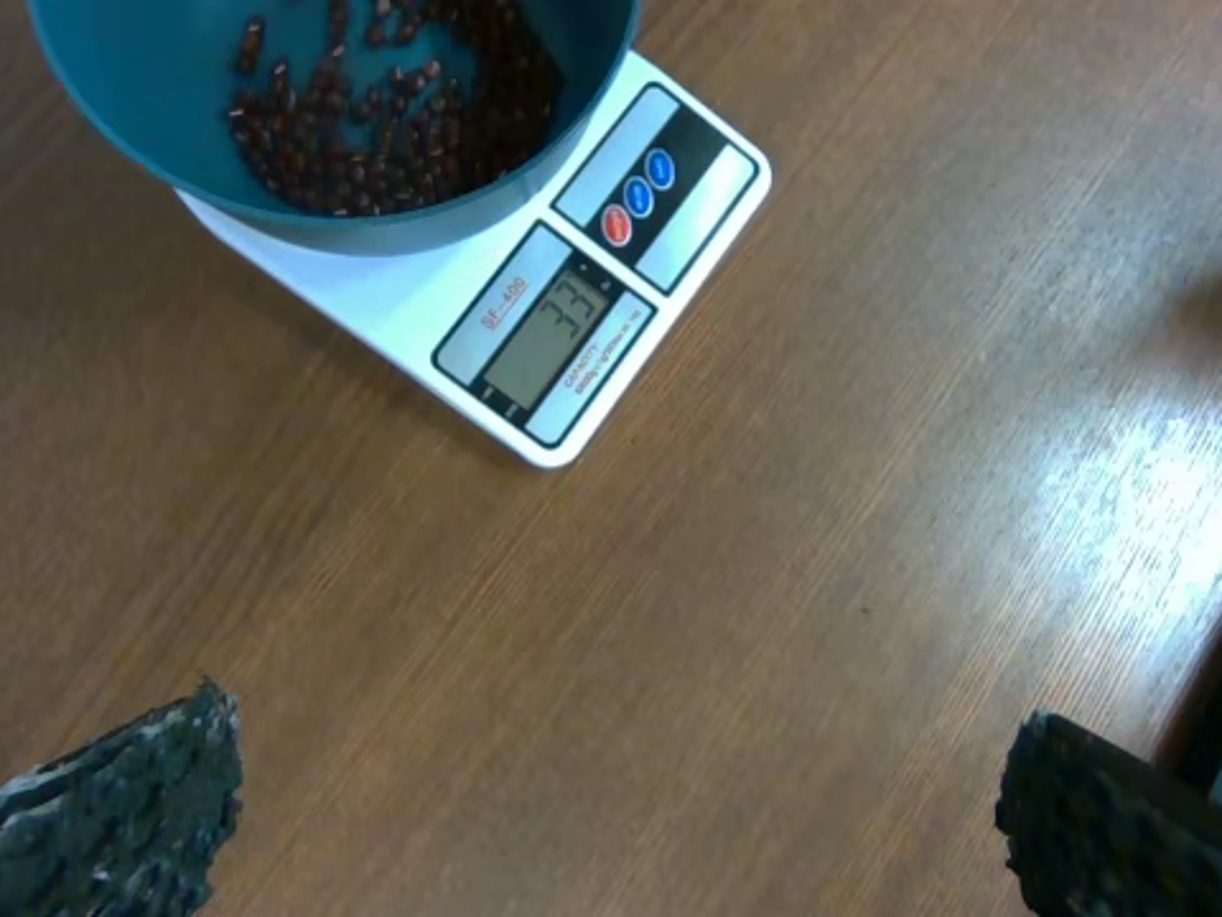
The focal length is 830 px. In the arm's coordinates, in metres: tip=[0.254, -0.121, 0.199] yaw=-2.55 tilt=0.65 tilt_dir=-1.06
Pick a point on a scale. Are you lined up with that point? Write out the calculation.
Scale: at (523, 317)
Where the gripper would land if lowered straight down: (593, 661)
Error right in the picture ≈ -0.029 m
Error up in the picture ≈ 0.123 m
Picture right, in the arm's axes = (cos(yaw), sin(yaw)) = (cos(-2.55), sin(-2.55)) = (-0.830, -0.558)
Picture up, in the arm's axes = (-sin(yaw), cos(yaw)) = (0.558, -0.830)
Move = error right × picture right + error up × picture up = -0.029 × (-0.830, -0.558) + 0.123 × (0.558, -0.830) = (0.093, -0.086) m
New position = tip + move = (0.254, -0.121) + (0.093, -0.086) = (0.347, -0.207) m
Distance to move = √(0.093² + (-0.086)²) = 0.127 m
Lined up (within 0.02 m)? 0.127 ≥ 0.02, so no
